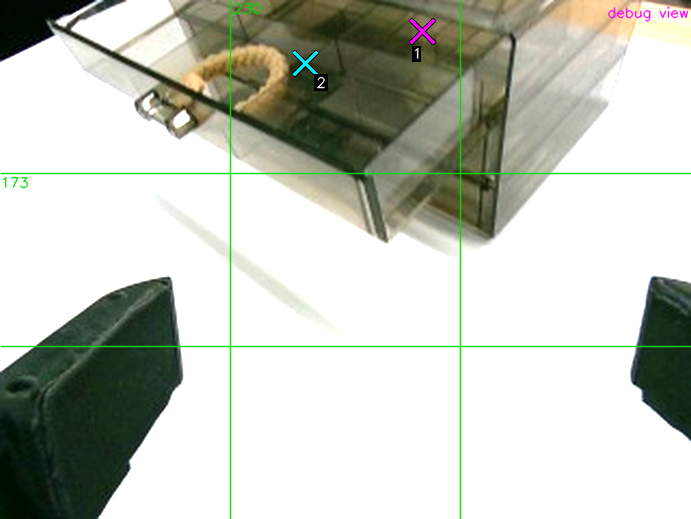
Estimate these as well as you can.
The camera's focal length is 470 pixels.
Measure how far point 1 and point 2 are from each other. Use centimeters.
about 6.0 cm

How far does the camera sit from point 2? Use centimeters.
about 21.8 cm

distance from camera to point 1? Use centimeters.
about 18.3 cm

